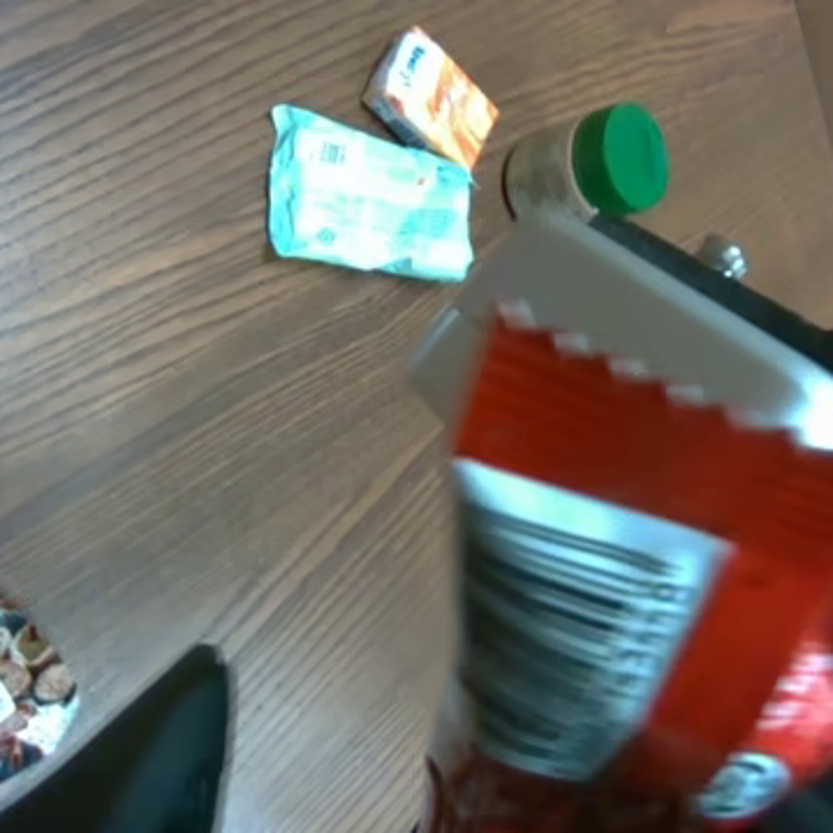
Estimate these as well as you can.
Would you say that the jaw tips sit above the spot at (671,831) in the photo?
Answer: yes
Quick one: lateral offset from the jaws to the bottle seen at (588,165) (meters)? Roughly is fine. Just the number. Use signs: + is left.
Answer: -0.11
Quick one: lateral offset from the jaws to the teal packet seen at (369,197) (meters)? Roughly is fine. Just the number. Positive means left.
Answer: +0.02
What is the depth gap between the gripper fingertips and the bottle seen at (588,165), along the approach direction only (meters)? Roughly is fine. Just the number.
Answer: 0.40
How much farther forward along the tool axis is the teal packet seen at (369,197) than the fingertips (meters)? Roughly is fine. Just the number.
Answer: 0.35
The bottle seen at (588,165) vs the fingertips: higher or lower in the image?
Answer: higher
